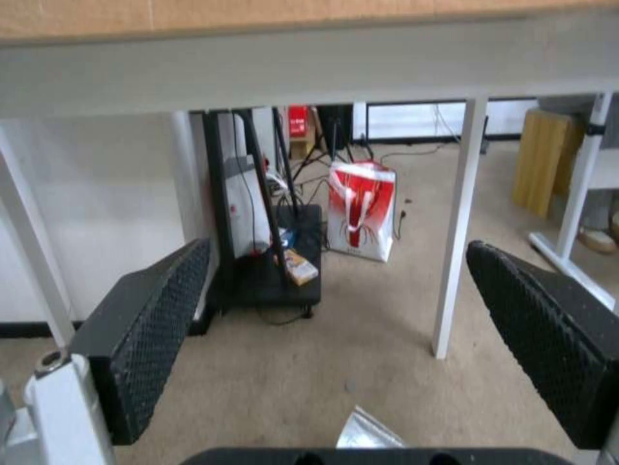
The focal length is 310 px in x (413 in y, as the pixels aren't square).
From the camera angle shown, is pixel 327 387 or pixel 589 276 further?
pixel 589 276

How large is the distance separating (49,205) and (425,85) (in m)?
1.120

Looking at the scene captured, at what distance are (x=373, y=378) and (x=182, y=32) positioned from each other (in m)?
0.886

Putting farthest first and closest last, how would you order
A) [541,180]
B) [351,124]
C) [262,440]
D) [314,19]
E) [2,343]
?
1. [351,124]
2. [541,180]
3. [2,343]
4. [262,440]
5. [314,19]

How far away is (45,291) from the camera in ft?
3.093

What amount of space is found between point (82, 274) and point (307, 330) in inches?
29.81

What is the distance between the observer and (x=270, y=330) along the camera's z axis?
1.089m

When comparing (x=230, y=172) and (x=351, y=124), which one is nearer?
(x=230, y=172)

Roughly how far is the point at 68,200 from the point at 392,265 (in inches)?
46.62

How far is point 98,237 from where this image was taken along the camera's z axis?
96.7 centimetres

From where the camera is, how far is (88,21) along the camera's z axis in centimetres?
16.4

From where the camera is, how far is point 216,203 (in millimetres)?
1048

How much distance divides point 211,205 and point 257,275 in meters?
0.263

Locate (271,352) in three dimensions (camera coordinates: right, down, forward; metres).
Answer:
(-0.125, 0.284, 1.012)

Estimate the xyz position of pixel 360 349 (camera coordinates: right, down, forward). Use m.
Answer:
(0.163, 0.277, 1.008)

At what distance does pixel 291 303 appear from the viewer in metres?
1.095

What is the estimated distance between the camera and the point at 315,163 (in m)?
2.468

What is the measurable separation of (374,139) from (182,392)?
95.39 inches

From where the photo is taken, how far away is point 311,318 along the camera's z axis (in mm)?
1128

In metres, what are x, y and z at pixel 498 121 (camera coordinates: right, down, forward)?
(1.704, -0.770, 2.776)

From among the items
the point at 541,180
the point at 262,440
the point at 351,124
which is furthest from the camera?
the point at 351,124

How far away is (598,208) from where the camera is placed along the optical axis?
53.75 inches

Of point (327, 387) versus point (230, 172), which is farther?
point (230, 172)
